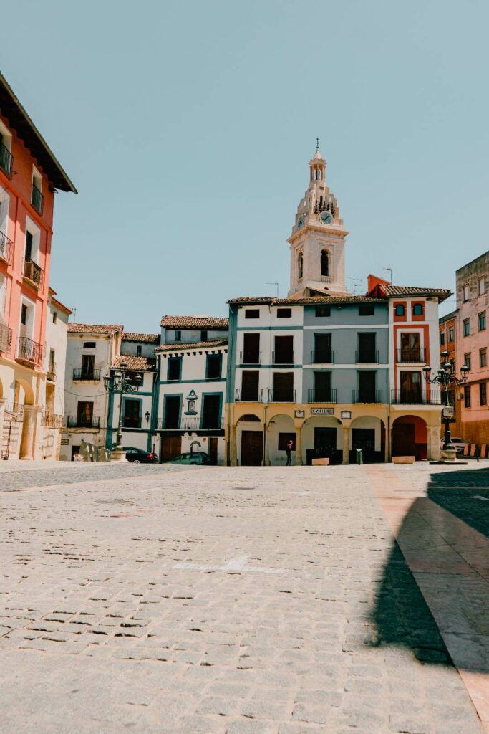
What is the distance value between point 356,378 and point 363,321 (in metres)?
3.67

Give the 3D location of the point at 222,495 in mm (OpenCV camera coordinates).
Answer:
(-433, 2508, 11164)

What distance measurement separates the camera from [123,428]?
132ft

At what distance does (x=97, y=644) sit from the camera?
2.90m

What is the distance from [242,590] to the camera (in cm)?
396

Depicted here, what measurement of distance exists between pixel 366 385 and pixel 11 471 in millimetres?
24390

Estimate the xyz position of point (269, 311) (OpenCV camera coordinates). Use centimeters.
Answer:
(165, -366, 3772)

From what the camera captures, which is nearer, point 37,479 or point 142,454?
point 37,479

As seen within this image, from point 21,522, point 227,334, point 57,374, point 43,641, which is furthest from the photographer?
point 227,334

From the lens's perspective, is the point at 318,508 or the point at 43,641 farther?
the point at 318,508

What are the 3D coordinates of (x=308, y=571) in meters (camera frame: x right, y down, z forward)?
(0.52, 1.64, 4.59)

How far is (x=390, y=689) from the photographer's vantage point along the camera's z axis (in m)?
2.41

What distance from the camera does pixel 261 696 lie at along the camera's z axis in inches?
91.9

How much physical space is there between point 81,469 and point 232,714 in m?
18.1

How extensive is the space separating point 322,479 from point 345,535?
10846 mm

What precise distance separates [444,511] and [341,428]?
1095 inches

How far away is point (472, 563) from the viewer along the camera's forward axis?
16.2 feet

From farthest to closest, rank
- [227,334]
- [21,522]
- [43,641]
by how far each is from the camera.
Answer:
[227,334] > [21,522] > [43,641]

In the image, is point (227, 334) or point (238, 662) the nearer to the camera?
point (238, 662)

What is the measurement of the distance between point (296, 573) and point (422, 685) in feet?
6.91

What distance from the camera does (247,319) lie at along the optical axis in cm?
3791

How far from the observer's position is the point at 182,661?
2.69 meters

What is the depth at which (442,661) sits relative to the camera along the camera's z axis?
2732 mm
